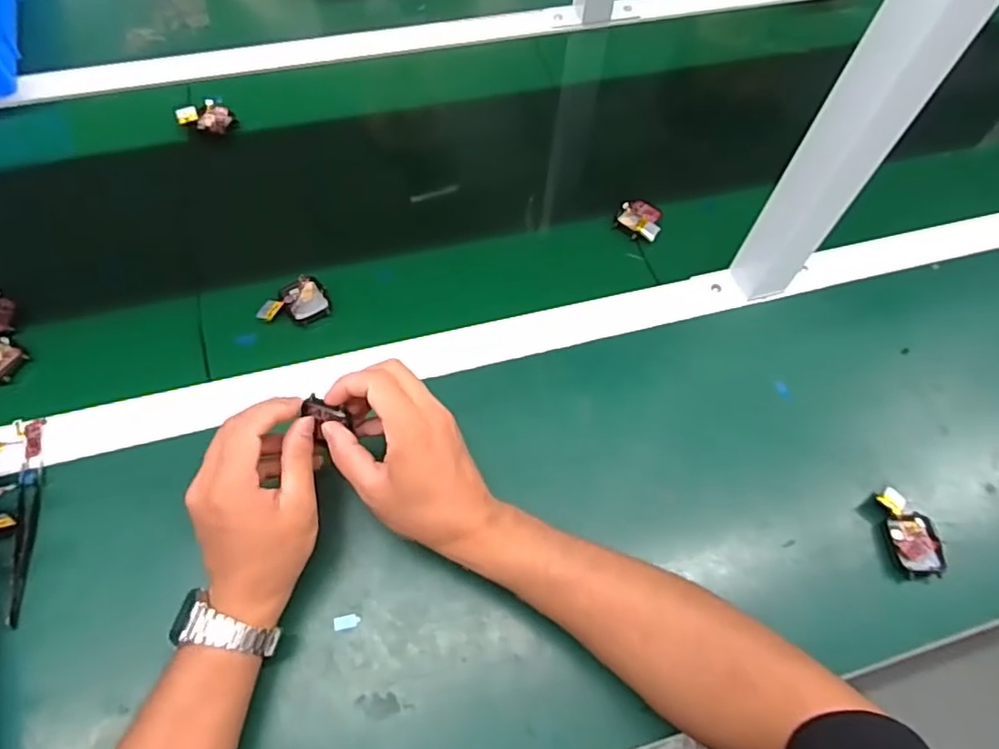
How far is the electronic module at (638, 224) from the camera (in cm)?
60.9
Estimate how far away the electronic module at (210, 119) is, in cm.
64.9
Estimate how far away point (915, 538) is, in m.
0.46
